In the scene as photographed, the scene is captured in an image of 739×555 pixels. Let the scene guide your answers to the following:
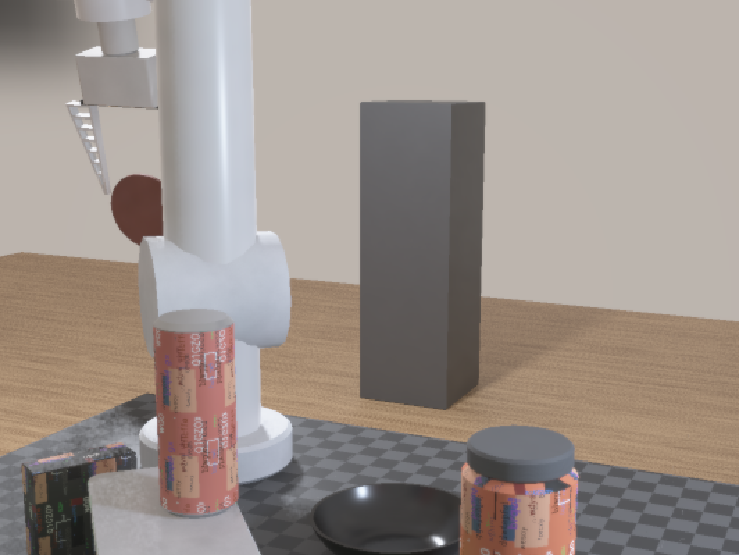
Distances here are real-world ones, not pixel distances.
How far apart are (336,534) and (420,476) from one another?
0.539 ft

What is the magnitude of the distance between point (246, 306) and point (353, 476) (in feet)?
0.607

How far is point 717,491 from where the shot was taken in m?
0.915

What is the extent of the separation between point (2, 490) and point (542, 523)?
527mm

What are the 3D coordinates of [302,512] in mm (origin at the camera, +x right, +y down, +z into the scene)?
(-57, 197, 875)

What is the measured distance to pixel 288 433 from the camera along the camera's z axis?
0.974m

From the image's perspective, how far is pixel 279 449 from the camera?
3.134 feet

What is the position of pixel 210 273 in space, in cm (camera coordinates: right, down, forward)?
(-13.8, -0.4, 91.1)

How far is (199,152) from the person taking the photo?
89.9cm

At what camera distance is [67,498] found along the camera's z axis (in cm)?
77.3

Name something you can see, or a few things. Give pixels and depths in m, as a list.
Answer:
- can (196, 412): 0.684 m
- jar (518, 526): 0.615 m
- bowl (389, 525): 0.833 m

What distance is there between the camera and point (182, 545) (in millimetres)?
661

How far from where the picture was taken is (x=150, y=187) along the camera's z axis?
1.293 metres

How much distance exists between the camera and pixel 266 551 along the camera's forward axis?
0.803m
